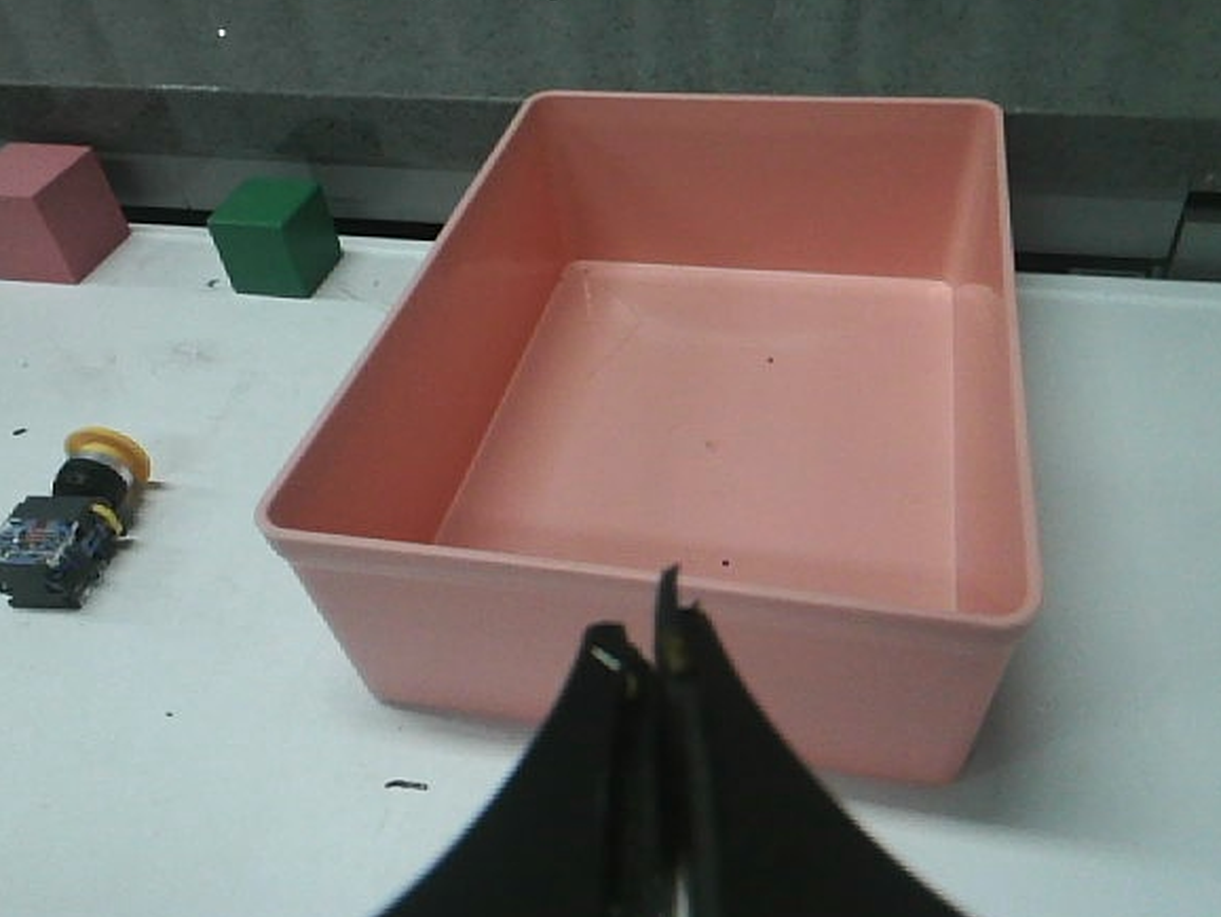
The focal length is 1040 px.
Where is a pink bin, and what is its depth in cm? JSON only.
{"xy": [706, 332], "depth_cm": 55.2}
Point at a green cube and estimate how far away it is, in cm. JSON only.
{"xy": [273, 233], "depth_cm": 58.2}
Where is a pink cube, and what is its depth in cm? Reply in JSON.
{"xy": [43, 218], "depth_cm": 61.0}
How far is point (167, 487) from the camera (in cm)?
50.1
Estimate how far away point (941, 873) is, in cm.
33.4
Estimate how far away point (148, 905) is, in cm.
34.5
